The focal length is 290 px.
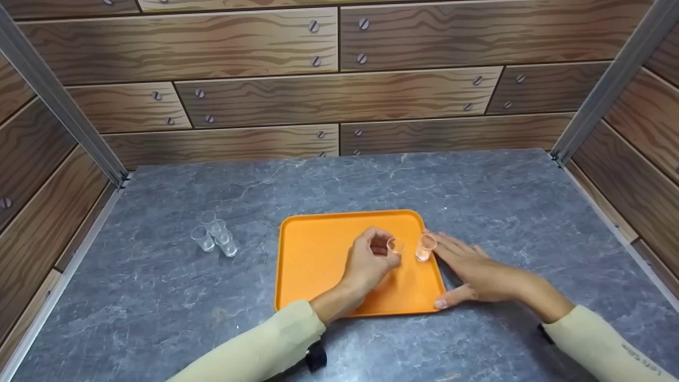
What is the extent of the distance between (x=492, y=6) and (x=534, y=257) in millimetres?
481

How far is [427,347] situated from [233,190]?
525 millimetres

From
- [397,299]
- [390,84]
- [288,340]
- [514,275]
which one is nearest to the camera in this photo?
[288,340]

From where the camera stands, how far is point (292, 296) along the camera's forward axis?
0.522m

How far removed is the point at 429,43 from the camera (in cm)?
57.0

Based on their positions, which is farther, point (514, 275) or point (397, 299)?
point (397, 299)

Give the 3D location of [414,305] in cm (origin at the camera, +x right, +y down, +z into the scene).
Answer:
(15.0, 21.0, 50.4)

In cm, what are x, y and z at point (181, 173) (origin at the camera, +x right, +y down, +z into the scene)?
(-38.7, -3.0, 75.7)

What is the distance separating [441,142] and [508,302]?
40.5cm

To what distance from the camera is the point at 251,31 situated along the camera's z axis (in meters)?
0.544

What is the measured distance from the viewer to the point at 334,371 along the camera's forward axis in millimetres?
446

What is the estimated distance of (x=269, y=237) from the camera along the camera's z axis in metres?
0.614

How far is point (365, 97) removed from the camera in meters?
0.654

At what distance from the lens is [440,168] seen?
73.7 centimetres

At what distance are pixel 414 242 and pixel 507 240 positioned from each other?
195mm

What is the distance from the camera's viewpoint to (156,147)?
2.422ft

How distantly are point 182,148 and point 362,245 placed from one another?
0.537 metres

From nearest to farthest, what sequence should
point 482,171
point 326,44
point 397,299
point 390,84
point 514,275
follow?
point 514,275 < point 397,299 < point 326,44 < point 390,84 < point 482,171

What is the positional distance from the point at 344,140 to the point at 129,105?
19.74 inches

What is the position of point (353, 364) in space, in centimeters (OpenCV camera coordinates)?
(3.9, 28.1, 45.0)

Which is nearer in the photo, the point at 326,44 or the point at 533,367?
the point at 533,367

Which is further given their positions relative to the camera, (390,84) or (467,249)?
(390,84)

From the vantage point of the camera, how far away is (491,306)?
0.505 metres
